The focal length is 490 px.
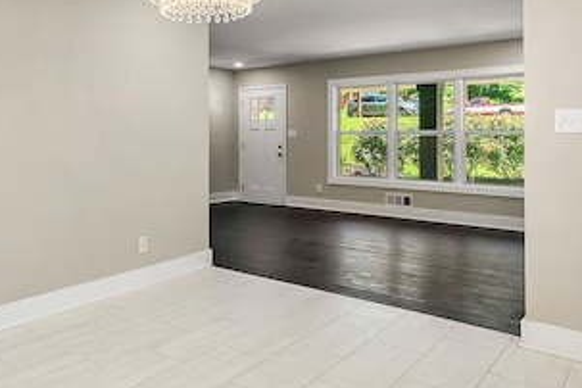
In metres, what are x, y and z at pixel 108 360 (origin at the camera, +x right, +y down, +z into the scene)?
(-0.99, 0.89, 2.56)

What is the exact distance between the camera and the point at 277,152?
833cm

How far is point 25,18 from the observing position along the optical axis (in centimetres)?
284

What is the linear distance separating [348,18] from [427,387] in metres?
3.81

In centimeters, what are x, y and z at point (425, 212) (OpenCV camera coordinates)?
(180, 22, 739)

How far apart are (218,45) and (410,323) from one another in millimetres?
4280

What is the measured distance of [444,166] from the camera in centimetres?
734

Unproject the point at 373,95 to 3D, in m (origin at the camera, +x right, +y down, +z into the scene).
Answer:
(1.17, -1.53, 7.64)

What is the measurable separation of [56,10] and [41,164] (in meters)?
1.06

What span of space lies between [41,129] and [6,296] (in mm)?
1102

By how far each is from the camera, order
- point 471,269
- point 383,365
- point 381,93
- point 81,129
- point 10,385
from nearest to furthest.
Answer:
point 10,385, point 383,365, point 81,129, point 471,269, point 381,93

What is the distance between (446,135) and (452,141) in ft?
0.35

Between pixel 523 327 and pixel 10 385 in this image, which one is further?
pixel 523 327

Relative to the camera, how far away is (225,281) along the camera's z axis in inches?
158

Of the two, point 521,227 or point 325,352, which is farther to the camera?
point 521,227

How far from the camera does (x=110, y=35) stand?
3.40 m

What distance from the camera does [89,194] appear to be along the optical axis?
11.0 ft

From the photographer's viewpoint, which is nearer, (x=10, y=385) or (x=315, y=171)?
(x=10, y=385)

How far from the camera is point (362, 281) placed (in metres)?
4.22

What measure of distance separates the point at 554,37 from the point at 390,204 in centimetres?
479

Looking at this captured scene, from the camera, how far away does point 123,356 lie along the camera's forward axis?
8.60 ft

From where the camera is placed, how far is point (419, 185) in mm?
7407

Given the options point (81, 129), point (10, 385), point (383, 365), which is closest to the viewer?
point (10, 385)
